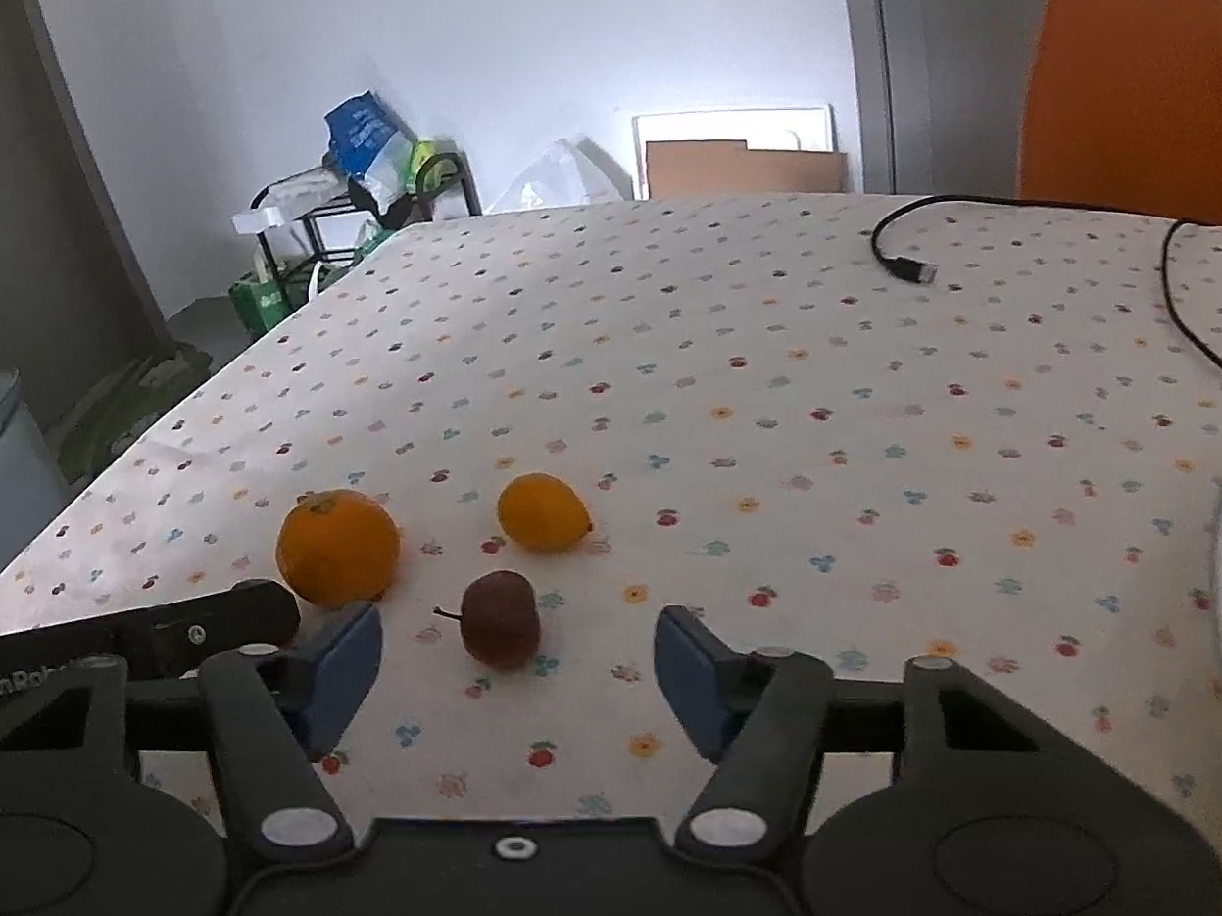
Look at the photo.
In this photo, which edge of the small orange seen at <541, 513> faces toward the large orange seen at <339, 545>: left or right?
left

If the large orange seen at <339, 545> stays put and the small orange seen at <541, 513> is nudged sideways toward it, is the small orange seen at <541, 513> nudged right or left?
left

